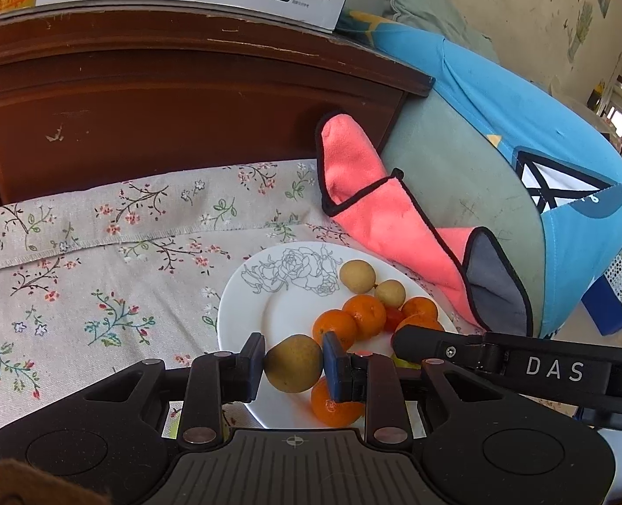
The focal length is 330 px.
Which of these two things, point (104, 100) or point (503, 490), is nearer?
point (503, 490)

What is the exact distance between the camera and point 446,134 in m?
0.354

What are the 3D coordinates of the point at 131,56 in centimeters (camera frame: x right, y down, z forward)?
(-12.5, -14.1, 17.5)

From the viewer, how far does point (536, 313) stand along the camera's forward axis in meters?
0.292

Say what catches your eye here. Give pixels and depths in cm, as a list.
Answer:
- dark wooden cabinet [165, 113]: 22.6 cm
- floral cloth [77, 274]: 19.3 cm
- blue-green cushion [515, 134]: 28.2 cm
- small yellow-brown pear [294, 370]: 13.1 cm
- white plate [252, 301]: 22.0 cm

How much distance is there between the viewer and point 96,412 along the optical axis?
5.9cm

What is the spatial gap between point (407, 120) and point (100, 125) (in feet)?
1.167

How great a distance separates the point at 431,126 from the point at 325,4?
0.194m

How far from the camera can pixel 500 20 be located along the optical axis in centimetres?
78.4

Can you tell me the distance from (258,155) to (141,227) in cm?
13.6

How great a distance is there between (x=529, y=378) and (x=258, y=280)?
0.189 meters

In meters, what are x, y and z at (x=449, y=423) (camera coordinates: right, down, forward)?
(0.032, 0.038, 0.062)

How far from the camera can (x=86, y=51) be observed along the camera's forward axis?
0.496 feet

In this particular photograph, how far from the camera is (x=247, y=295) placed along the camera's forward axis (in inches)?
8.70

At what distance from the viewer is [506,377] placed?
9.0cm

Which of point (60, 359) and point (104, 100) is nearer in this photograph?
point (60, 359)

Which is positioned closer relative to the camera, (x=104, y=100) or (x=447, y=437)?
(x=447, y=437)

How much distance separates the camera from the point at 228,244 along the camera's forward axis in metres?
0.271
